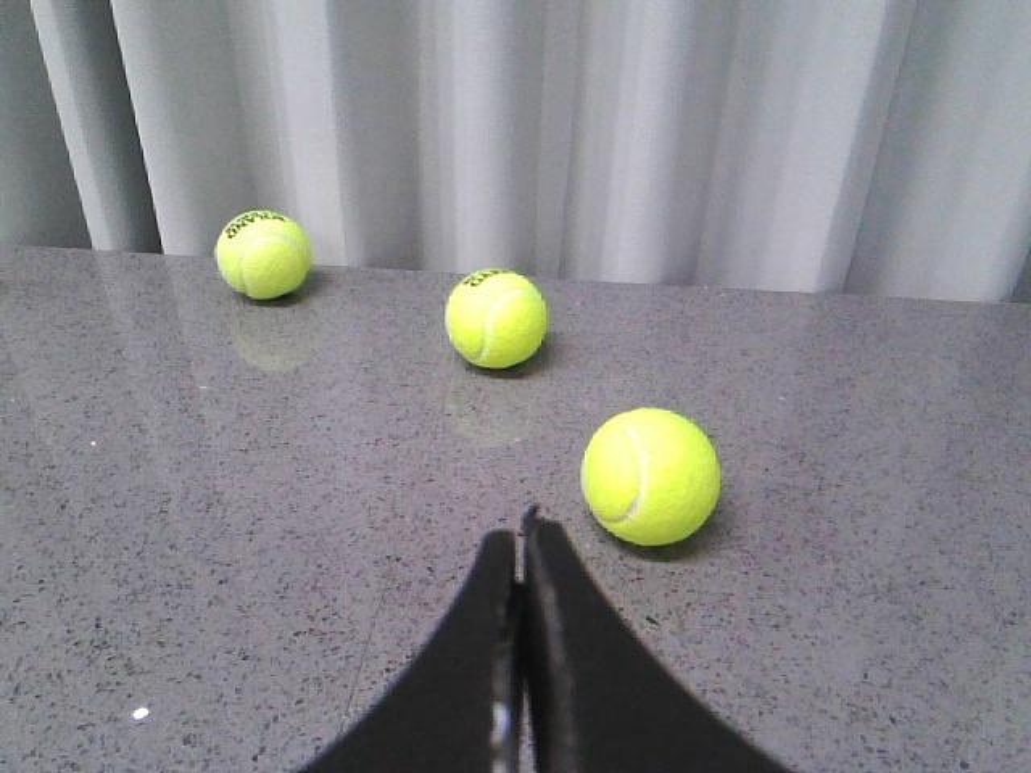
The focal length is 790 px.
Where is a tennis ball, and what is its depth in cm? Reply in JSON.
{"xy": [650, 474], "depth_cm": 36.6}
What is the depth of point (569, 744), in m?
0.066
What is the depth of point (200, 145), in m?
0.657
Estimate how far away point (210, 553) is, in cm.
38.5
